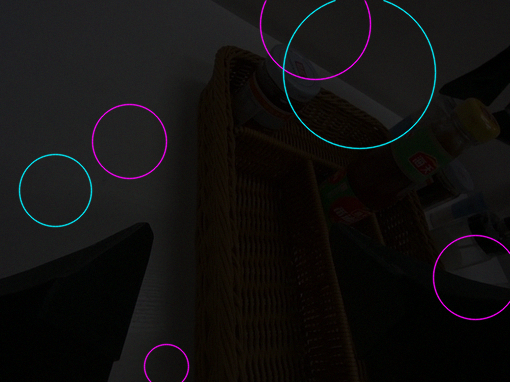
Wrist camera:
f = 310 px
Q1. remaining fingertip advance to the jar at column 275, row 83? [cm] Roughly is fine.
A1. ~18 centimetres

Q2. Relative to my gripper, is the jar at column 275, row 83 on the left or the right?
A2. right

